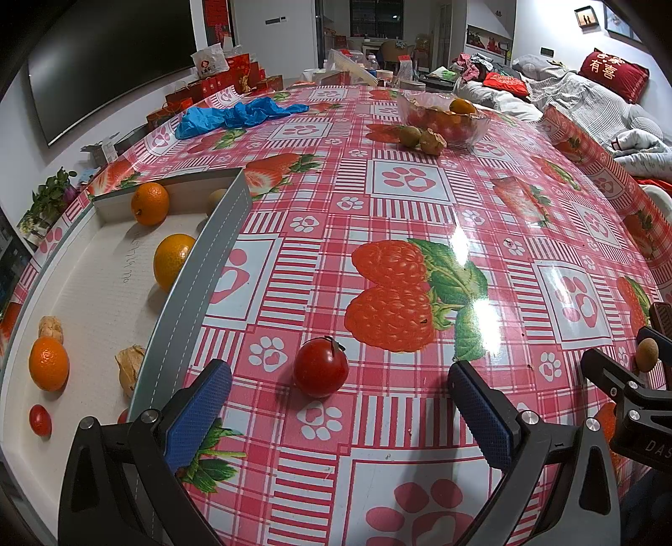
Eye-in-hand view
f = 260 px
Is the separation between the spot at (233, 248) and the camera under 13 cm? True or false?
false

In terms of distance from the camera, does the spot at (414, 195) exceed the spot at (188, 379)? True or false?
true

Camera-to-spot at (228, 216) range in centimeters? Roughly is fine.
15 cm

